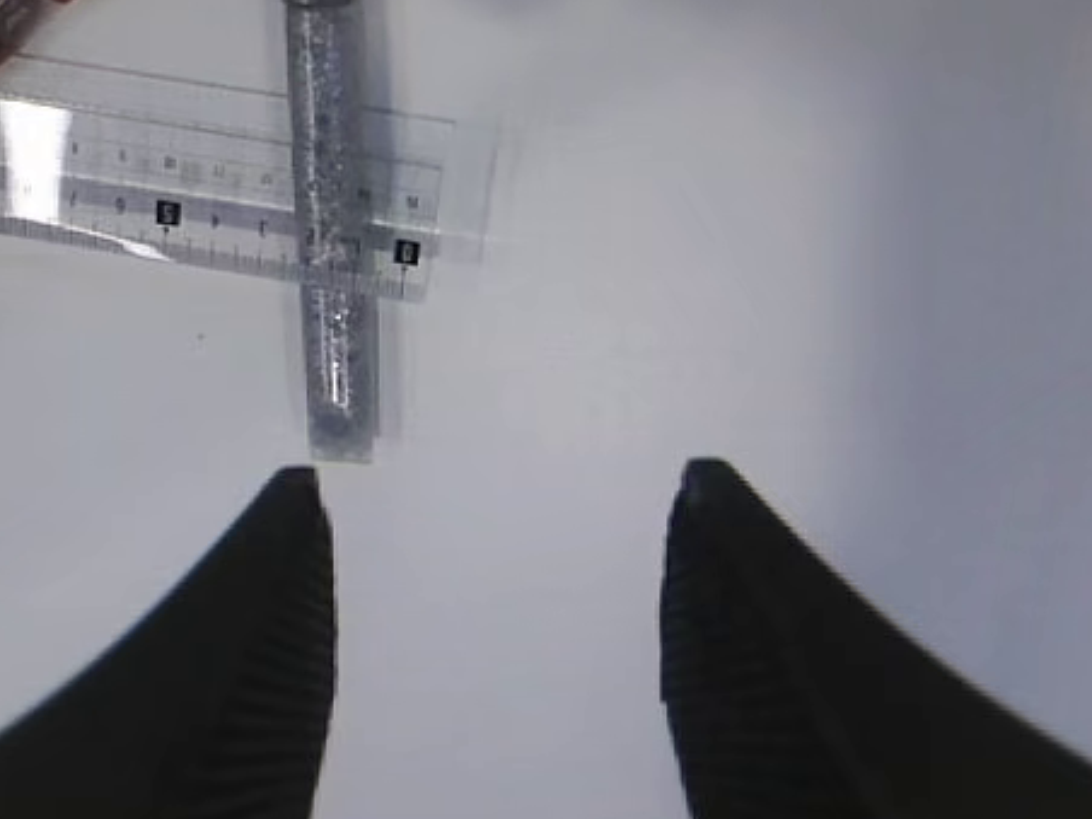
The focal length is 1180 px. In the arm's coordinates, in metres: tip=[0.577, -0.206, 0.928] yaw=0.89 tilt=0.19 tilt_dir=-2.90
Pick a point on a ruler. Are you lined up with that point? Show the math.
Ruler: at (90, 170)
Spot straight below the gripper: (576, 181)
Offset right in the image ≈ -0.098 m
Offset up in the image ≈ 0.002 m
Image right, in the arm's axes = (cos(yaw), sin(yaw)) = (cos(0.89), sin(0.89)) = (0.629, 0.777)
Image up, in the arm's axes = (-sin(yaw), cos(yaw)) = (-0.777, 0.629)
Move = offset right · image right + offset up · image up = -0.098 · (0.629, 0.777) + 0.002 · (-0.777, 0.629) = (-0.063, -0.075) m
Goal = tip + move = (0.577, -0.206) + (-0.063, -0.075) = (0.514, -0.281) m
Distance to move = √((-0.063)² + (-0.075)²) = 0.098 m
Lined up (within 0.02 m)? 0.098 ≥ 0.02, so no
